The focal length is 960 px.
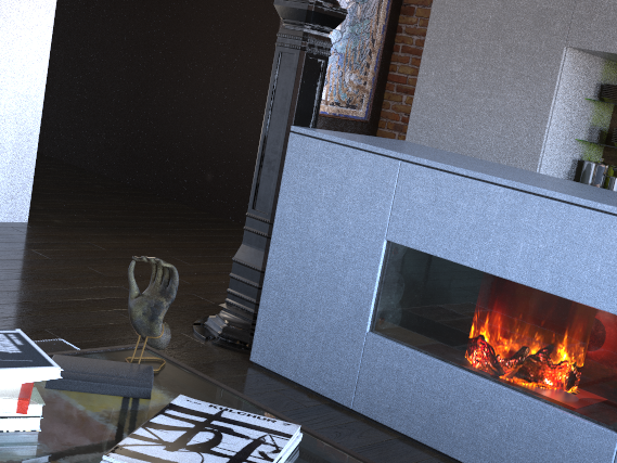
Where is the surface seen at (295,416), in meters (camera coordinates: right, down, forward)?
(-0.04, 0.57, 2.93)

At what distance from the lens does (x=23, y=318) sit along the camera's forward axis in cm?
345

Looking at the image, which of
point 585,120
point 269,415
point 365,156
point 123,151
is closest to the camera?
point 269,415

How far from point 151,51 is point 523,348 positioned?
4.78 metres

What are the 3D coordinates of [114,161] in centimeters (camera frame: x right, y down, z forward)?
(-140, -51, 711)

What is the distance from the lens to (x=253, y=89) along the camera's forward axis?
612 cm

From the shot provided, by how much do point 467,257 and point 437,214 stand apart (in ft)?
0.55

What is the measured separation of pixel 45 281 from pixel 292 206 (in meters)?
1.29

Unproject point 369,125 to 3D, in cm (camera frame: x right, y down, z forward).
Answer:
(43, -75, 678)

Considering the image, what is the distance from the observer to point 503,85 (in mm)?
5325

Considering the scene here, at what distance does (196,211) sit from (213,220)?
0.83 feet

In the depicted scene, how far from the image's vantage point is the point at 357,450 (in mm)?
2745

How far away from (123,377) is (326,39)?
6.73ft

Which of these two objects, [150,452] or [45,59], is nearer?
[150,452]

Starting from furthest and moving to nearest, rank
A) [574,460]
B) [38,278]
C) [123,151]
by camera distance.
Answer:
1. [123,151]
2. [38,278]
3. [574,460]

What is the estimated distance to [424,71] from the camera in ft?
18.7

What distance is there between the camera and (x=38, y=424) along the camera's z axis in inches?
59.9

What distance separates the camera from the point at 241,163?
6193 mm

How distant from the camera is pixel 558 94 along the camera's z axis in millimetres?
5129

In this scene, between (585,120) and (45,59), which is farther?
(585,120)

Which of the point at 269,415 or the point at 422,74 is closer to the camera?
the point at 269,415

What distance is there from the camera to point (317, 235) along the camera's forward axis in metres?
3.15

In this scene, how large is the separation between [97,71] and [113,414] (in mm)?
5948
